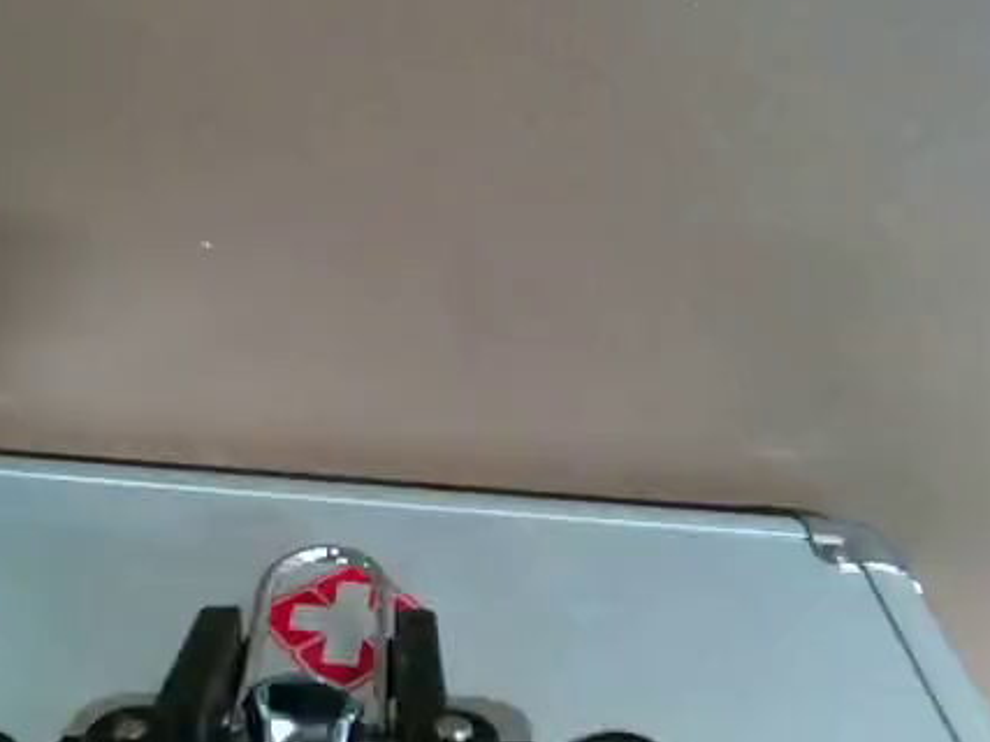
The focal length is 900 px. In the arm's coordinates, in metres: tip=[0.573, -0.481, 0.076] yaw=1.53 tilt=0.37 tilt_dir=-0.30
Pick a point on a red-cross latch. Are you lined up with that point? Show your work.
Red-cross latch: pixel (325, 629)
Going straight down, the gripper lands at: (323, 644)
Error right in the picture: about 0.000 m
Error up in the picture: about -0.001 m
Picture right, in the arm's axes = (cos(yaw), sin(yaw)) = (cos(1.53), sin(1.53)) = (0.041, 0.999)
Picture up, in the arm's axes = (-sin(yaw), cos(yaw)) = (-0.999, 0.041)
Move = error right * picture right + error up * picture up = 0.000 * (0.041, 0.999) + (-0.001) * (-0.999, 0.041) = (0.001, 0.000) m
New position = tip + move = (0.573, -0.481) + (0.001, 0.000) = (0.574, -0.481) m
Distance to move = sqrt(0.001^2 + 0.000^2) = 0.001 m
Lined up (within 0.02 m)? 0.001 < 0.02, so yes
